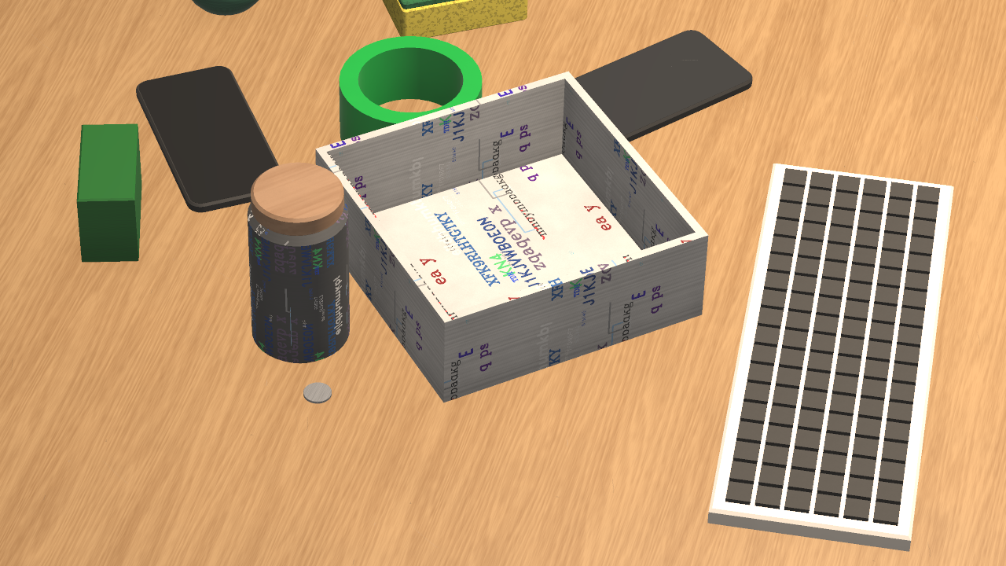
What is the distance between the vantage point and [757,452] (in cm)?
218.2

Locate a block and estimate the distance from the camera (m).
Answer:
(109, 192), 2.301 m

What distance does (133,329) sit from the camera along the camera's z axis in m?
2.283

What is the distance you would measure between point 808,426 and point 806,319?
0.105 meters

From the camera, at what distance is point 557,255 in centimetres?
234.5

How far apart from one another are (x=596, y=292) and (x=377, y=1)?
1.398ft

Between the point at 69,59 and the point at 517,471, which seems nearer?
the point at 517,471

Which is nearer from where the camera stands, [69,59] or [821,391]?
[821,391]

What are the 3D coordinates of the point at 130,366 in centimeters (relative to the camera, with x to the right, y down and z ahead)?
(-25.1, 5.6, 225.5)

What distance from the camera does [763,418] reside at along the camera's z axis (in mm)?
2206

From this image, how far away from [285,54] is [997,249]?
55.4 cm

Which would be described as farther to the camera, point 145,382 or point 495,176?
point 495,176

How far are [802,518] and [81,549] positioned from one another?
46.0 cm

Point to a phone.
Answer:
[207,136]

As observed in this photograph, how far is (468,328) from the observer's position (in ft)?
7.223

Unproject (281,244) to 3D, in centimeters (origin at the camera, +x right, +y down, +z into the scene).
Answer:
(-14.4, -2.5, 218.5)

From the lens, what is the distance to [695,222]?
2.268 m

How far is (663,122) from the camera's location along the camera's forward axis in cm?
245.4

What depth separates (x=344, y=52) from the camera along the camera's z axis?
251.8 cm
